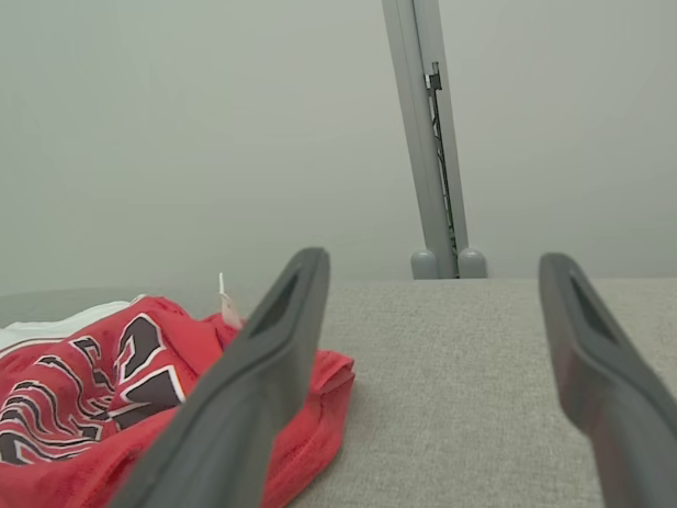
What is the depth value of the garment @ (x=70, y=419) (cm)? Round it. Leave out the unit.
30
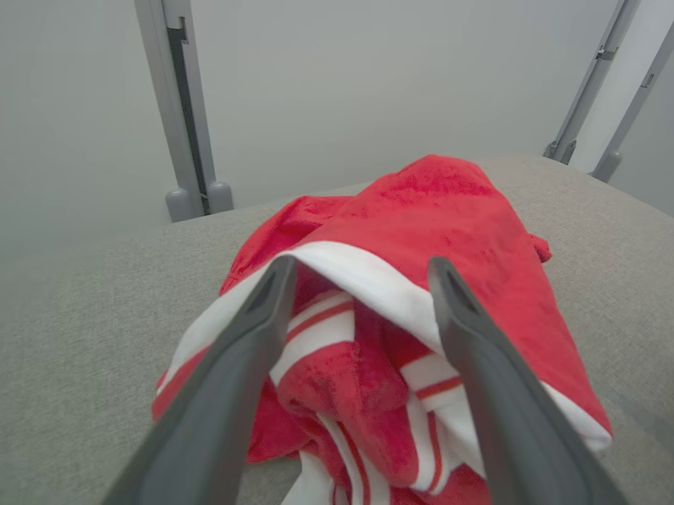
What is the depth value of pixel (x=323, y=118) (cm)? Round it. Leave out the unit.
66
